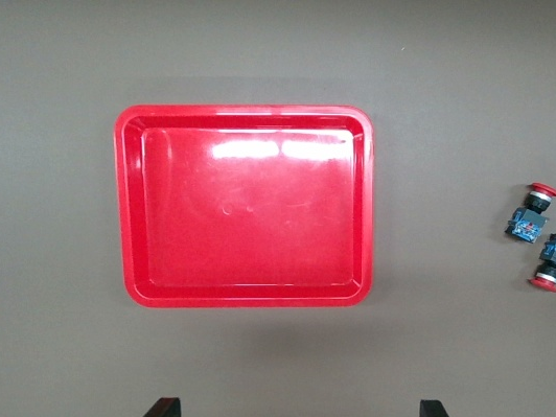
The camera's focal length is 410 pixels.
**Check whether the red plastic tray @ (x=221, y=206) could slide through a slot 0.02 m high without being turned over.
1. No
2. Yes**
1.

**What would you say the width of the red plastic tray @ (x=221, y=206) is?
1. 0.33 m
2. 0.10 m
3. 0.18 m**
1.

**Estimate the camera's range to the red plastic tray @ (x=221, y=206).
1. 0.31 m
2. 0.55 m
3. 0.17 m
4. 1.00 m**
2.

